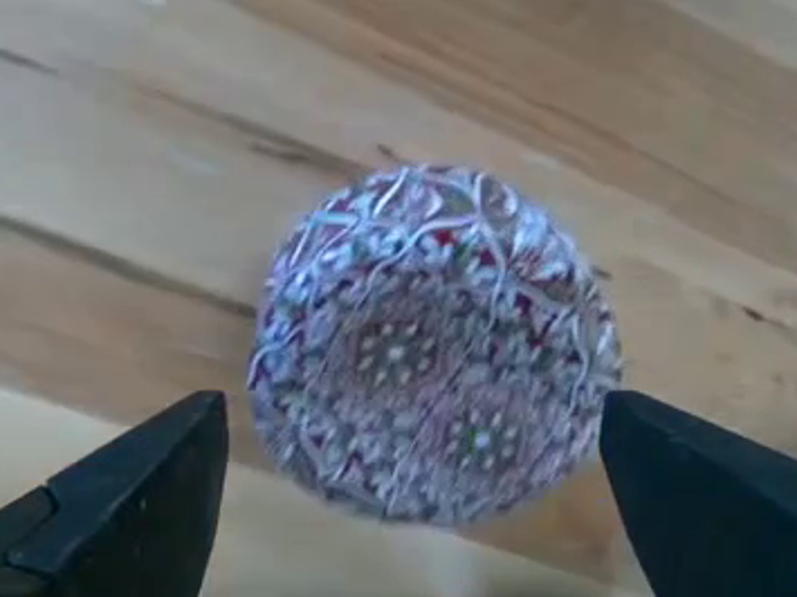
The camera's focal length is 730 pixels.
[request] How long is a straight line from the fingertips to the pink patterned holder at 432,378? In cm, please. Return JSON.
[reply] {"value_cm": 0.6}
